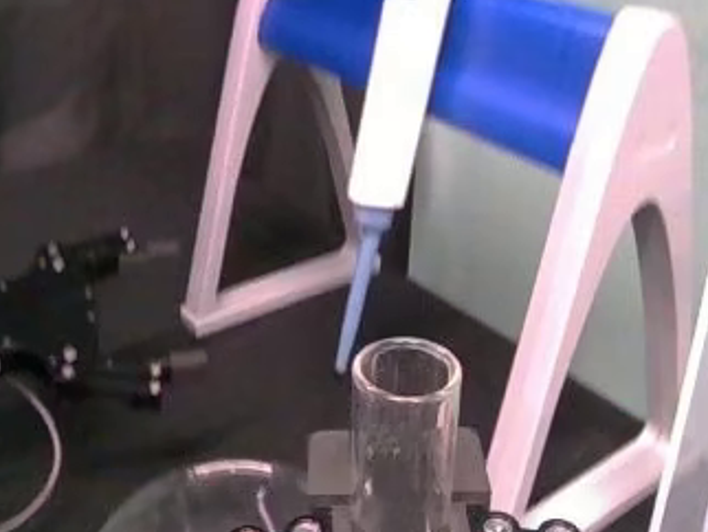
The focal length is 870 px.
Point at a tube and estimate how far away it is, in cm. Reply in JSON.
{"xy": [405, 377], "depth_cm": 14.5}
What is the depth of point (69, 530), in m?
0.455
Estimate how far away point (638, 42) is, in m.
0.337
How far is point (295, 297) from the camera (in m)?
0.656
